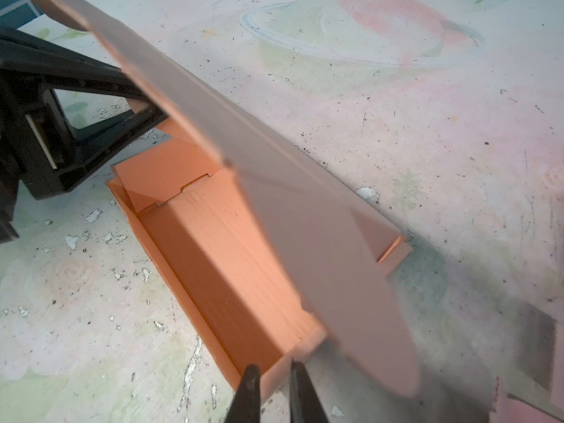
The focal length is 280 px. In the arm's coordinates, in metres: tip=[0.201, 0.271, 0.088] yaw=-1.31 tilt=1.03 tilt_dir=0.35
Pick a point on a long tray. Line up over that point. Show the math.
Long tray: pixel (219, 260)
Spot straight below the gripper: (287, 388)
Offset right in the picture ≈ -0.045 m
Offset up in the picture ≈ 0.075 m
Picture right, in the arm's axes = (cos(yaw), sin(yaw)) = (cos(-1.31), sin(-1.31)) = (0.258, -0.966)
Picture up, in the arm's axes = (-sin(yaw), cos(yaw)) = (0.966, 0.258)
Move = offset right × picture right + offset up × picture up = -0.045 × (0.258, -0.966) + 0.075 × (0.966, 0.258) = (0.061, 0.063) m
Target = tip + move = (0.201, 0.271) + (0.061, 0.063) = (0.262, 0.334) m
Distance to move = √(0.061² + 0.063²) = 0.088 m
Lined up before the move (within 0.02 m)? 0.088 ≥ 0.02, so no
